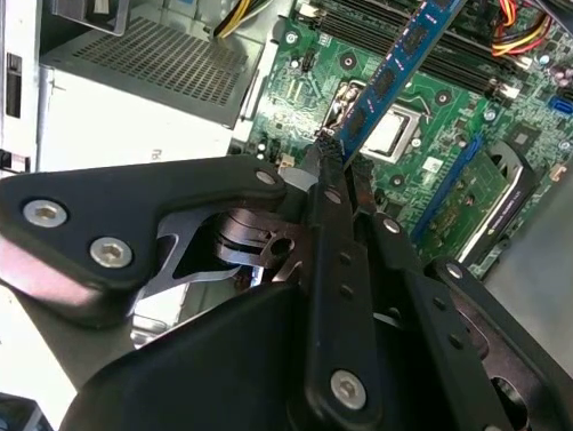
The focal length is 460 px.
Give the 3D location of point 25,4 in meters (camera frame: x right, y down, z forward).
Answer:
(-0.094, -0.076, 0.162)

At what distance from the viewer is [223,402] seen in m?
0.062

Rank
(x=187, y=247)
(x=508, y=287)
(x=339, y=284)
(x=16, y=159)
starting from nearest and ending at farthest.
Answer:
(x=339, y=284) → (x=187, y=247) → (x=16, y=159) → (x=508, y=287)

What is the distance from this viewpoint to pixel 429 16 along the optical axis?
144mm

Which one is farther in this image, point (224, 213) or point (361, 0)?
point (361, 0)

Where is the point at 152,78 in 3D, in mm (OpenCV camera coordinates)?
(-62, -63, 208)

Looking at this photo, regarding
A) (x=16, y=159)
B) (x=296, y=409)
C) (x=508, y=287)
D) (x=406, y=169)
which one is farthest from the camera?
(x=508, y=287)

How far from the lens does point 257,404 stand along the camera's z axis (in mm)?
64

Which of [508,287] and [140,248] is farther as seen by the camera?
[508,287]

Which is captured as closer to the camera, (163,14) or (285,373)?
(285,373)

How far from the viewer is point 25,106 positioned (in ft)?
0.604

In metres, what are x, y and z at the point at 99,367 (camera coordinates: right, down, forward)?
(-0.027, 0.022, 0.067)

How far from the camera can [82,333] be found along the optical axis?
7.0cm

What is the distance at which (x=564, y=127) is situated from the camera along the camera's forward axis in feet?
1.077

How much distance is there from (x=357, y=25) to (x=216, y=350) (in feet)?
0.906

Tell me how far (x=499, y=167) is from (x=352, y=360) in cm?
27.4

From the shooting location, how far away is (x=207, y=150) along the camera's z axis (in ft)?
0.659

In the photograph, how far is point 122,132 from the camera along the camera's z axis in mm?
198

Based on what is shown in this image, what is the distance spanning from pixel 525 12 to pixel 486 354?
22.8cm

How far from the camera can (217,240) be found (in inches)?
4.32

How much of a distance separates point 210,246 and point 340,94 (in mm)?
240

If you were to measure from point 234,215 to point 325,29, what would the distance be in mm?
231

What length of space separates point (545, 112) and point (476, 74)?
6.4cm
